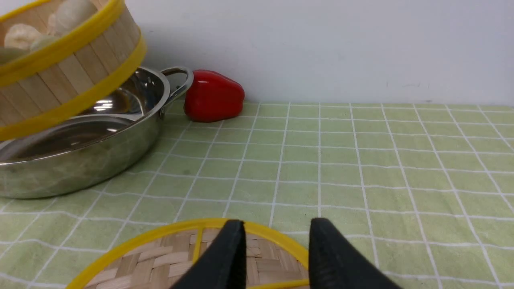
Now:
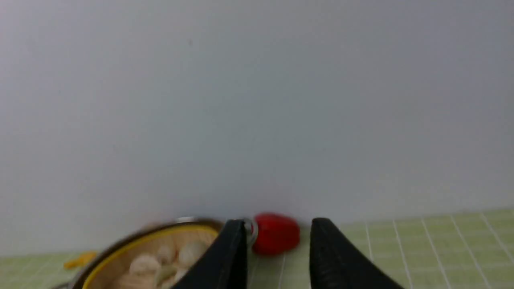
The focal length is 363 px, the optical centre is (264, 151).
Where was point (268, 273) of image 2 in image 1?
[198, 137]
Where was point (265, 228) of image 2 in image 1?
[203, 82]
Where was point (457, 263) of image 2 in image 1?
[413, 144]
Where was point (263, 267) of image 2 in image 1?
[193, 131]
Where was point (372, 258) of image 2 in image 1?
[319, 134]
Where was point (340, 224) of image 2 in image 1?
[290, 103]
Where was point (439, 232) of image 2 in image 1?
[398, 117]
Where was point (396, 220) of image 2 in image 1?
[353, 105]
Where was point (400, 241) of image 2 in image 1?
[353, 121]
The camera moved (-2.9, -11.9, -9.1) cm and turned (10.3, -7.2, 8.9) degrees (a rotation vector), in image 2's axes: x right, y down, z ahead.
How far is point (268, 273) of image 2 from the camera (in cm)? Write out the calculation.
In image 1: (198, 137)
Lens distortion: small
Without the rotation = (198, 137) rotated by (-10.3, 7.2, -8.9) degrees = (247, 209)
Disparity in y = 209 - 273 = -64 px
Pixels from centre = 209 - 151 = 58 px
Depth = (focal length × move down - pixels from centre × move ahead) / disparity = (363 × (-11.9) - 58 × (-9.1)) / (-64) = (-4319.7 - (-527.8)) / (-64) = -3791.9 / (-64) = 59.2 cm
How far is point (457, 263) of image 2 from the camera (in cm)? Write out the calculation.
In image 1: (413, 144)
Lens distortion: small
Without the rotation = (413, 144) rotated by (-10.3, 7.2, -8.9) degrees = (473, 183)
Disparity in y = 183 - 263 = -80 px
Pixels from centre = 183 - 151 = 32 px
Depth = (focal length × move down - pixels from centre × move ahead) / disparity = (363 × (-11.9) - 32 × (-9.1)) / (-80) = (-4319.7 - (-291.2)) / (-80) = -4028.5 / (-80) = 50.4 cm
